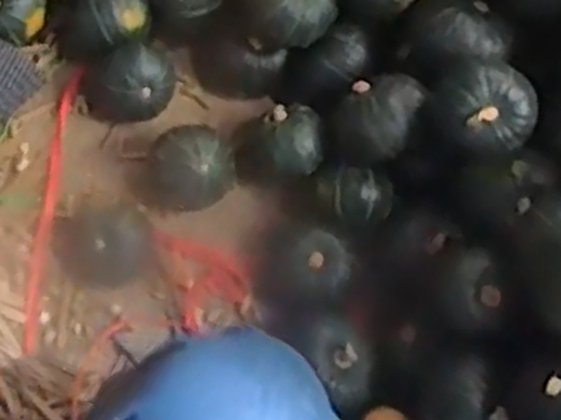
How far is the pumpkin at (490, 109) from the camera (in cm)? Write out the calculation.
Opposite edges: (427, 108), (539, 108)
Physical size ~ 9.0 cm
Apparent size = 539 - 427 = 112 px
Focal length ~ 860 px
Distance = focal length * physical size / apparent size = 860 * 9.0 / 112 = 69.1 cm
